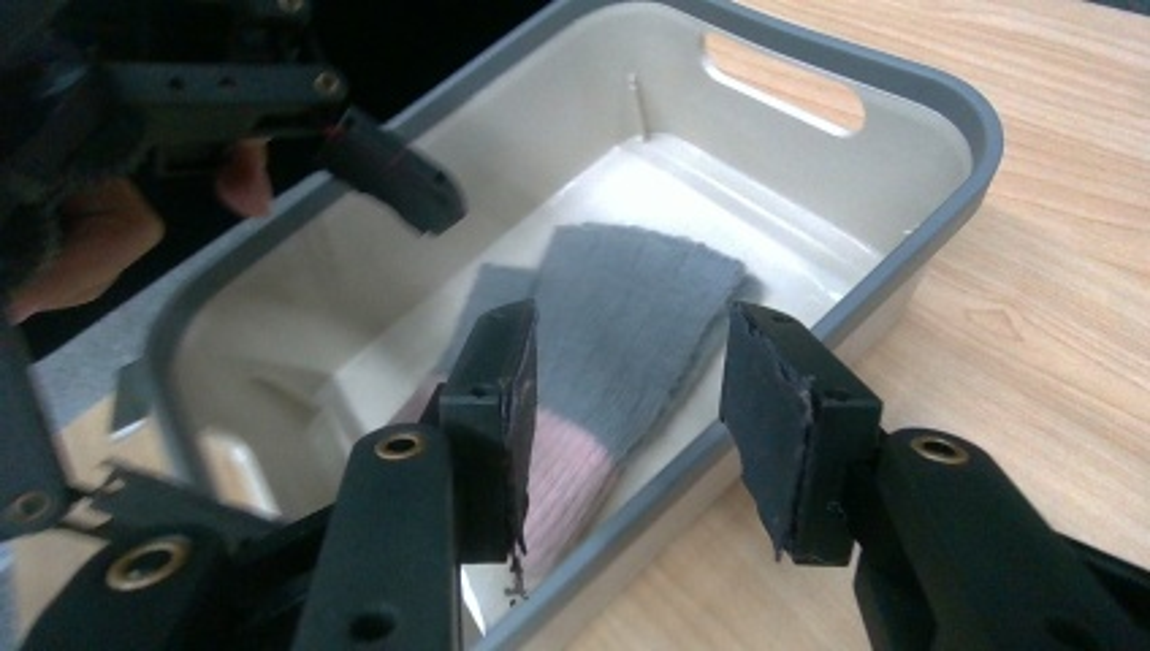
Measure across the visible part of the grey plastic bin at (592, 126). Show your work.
Real size: about 29.9 cm
Edge pixels: (150, 338), (982, 100)
Size in pixels = sqrt((982 - 150)^2 + (338 - 100)^2) = 865 px
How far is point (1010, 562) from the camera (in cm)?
5.4
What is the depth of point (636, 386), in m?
0.22
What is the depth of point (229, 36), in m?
0.14
